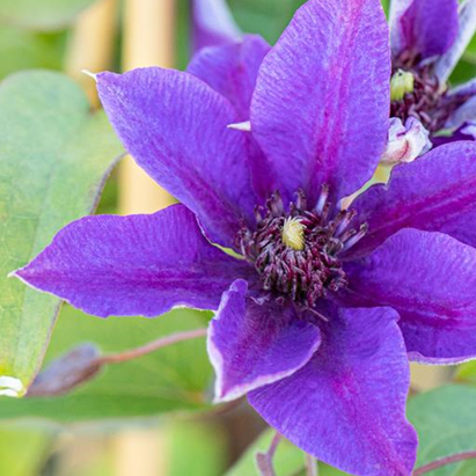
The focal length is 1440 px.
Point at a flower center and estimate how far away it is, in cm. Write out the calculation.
Pixel: (299, 248)
Edges: (260, 279), (352, 210)
Apparent size = √((352 − 260)² + (279 − 210)²) = 115 px
True size ≈ 2.5 cm
Depth = focal length × true size ÷ apparent size = 1440 × 2.5 ÷ 115 = 31.3 cm
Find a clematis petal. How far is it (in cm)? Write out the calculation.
Pixel: (133, 264)
Edges: (15, 273), (244, 264)
Apparent size = √((244 − 15)² + (273 − 264)²) = 229 px
True size ≈ 4.5 cm
Depth = focal length × true size ÷ apparent size = 1440 × 4.5 ÷ 229 = 28.3 cm
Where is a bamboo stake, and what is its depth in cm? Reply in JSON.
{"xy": [146, 195], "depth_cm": 44.2}
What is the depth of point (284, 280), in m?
0.305
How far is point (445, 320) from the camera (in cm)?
28.4
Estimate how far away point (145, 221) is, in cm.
28.6
